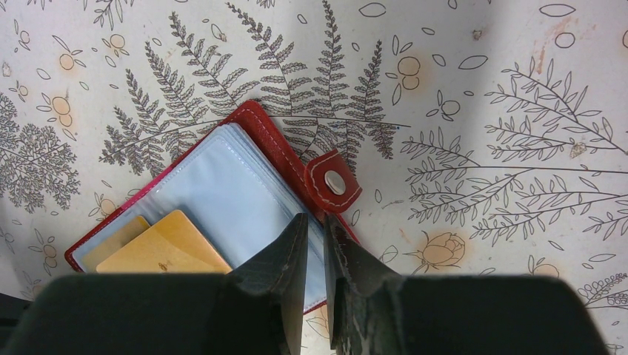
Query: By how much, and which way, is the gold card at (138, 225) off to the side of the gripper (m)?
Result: 0.095 m left, more or less.
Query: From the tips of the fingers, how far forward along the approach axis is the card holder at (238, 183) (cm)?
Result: 1.5 cm from the fingertips.
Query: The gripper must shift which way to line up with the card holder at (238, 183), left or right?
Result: Left, no doubt.
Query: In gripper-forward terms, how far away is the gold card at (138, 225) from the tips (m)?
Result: 0.010 m ahead.
